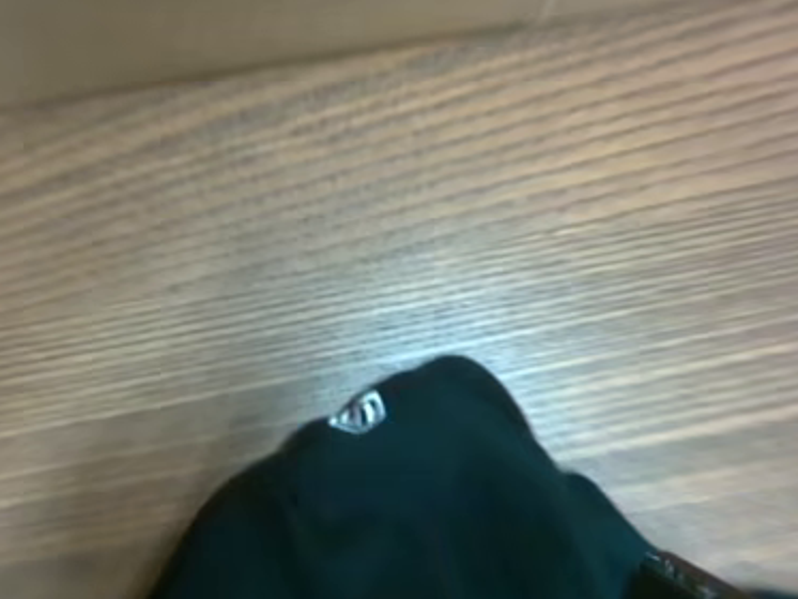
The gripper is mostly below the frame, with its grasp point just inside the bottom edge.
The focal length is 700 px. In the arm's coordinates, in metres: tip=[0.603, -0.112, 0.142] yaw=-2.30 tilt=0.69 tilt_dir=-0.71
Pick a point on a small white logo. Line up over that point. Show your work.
Small white logo: at (362, 416)
Spot straight below the gripper: (300, 533)
Offset right in the picture ~ 0.020 m
Offset up in the picture ~ 0.036 m
Picture right, in the arm's axes = (cos(yaw), sin(yaw)) = (cos(-2.30), sin(-2.30)) = (-0.666, -0.746)
Picture up, in the arm's axes = (-sin(yaw), cos(yaw)) = (0.746, -0.666)
Move = offset right * picture right + offset up * picture up = 0.020 * (-0.666, -0.746) + 0.036 * (0.746, -0.666) = (0.014, -0.039) m
New position = tip + move = (0.603, -0.112) + (0.014, -0.039) = (0.617, -0.151) m
Length of the move = sqrt(0.014**2 + (-0.039)**2) = 0.041 m
Lined up to begin with (within 0.02 m)? 0.041 >= 0.02, so no
